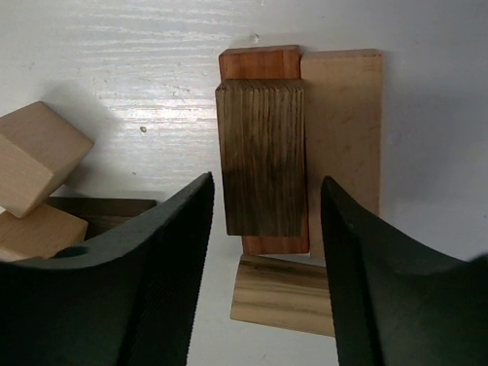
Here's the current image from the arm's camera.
> To tow the short tan block near (25, 152) over to the long tan block near (278, 293), which way should the robot drag it, left or right?
Right.
> Of the short tan block near (25, 152) and the dark brown wood block near (259, 112), how many sit further left in the photo than the dark brown wood block near (259, 112): none or one?
One.
> Taking the top-left corner as the origin, which would have the minimum y pixel coordinate, the long tan block near (278, 293) or the dark brown wood block near (259, 112)?
The dark brown wood block.
